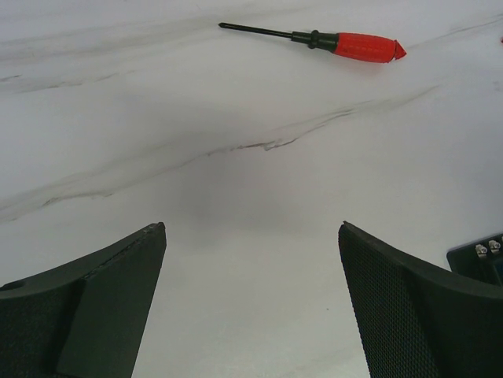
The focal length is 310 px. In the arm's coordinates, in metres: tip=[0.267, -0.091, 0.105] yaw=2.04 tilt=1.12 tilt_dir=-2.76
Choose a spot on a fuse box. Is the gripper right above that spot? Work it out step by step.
Fuse box: at (480, 253)
Spot straight below the gripper: (221, 241)
Offset right in the image ≈ 0.227 m
Offset up in the image ≈ -0.011 m
Image right, in the arm's axes = (cos(yaw), sin(yaw)) = (cos(2.04), sin(2.04)) = (-0.452, 0.892)
Image up, in the arm's axes = (-sin(yaw), cos(yaw)) = (-0.892, -0.452)
Move = offset right · image right + offset up · image up = 0.227 · (-0.452, 0.892) + (-0.011) · (-0.892, -0.452) = (-0.093, 0.207) m
Goal = tip + move = (0.267, -0.091) + (-0.093, 0.207) = (0.174, 0.116) m
Distance to move = √((-0.093)² + 0.207²) = 0.227 m
Lined up (within 0.02 m)? 0.227 ≥ 0.02, so no
